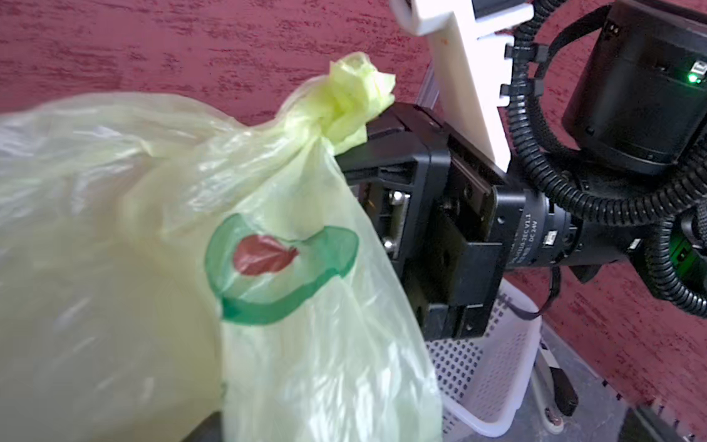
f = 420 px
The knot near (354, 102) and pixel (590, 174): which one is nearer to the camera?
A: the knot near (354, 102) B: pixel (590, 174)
A

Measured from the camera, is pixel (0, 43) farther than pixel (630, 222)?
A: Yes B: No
A

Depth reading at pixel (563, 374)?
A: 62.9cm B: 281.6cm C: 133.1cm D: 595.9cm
A

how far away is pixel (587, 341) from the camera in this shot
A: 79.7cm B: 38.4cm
A

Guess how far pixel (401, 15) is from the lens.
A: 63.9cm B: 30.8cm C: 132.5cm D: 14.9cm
D

